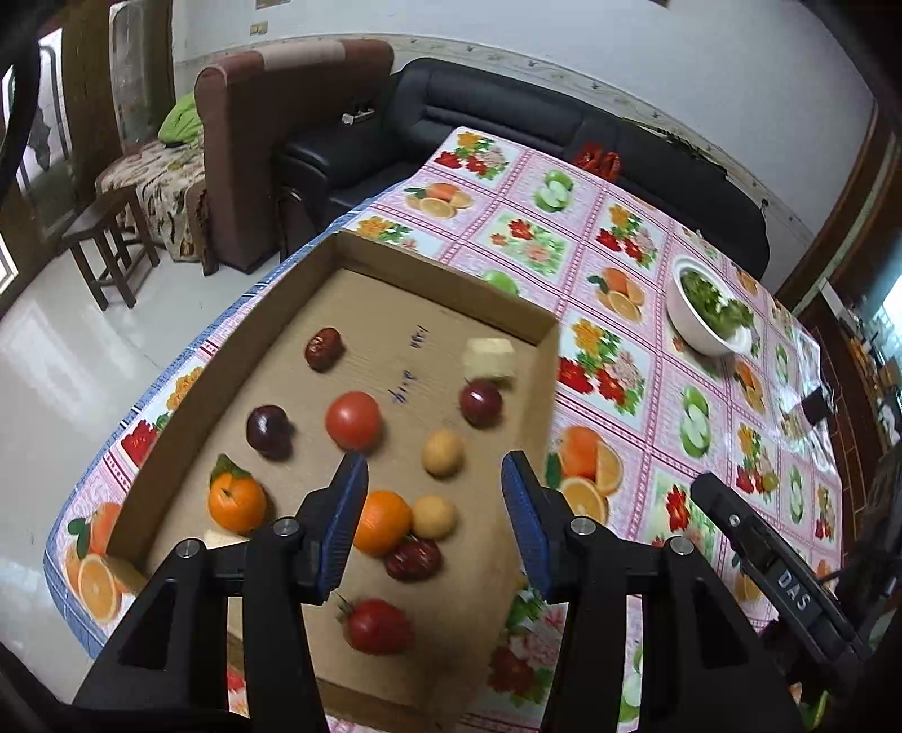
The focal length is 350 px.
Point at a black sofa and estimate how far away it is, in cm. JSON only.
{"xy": [508, 113], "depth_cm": 109.0}
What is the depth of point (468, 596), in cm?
16.9
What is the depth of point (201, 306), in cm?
119.7
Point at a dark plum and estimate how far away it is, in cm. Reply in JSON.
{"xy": [268, 429], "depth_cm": 18.1}
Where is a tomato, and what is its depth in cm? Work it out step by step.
Location: (354, 422)
Endpoints: (325, 422), (383, 422)
Size in pixels = 383 - 325 = 58 px
Real size ≈ 3.4 cm
Distance = focal length × real size / size in pixels = 350 × 3.4 / 58 = 20.5 cm
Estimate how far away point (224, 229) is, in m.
1.133
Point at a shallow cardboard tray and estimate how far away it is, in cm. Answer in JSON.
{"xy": [440, 271], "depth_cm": 27.0}
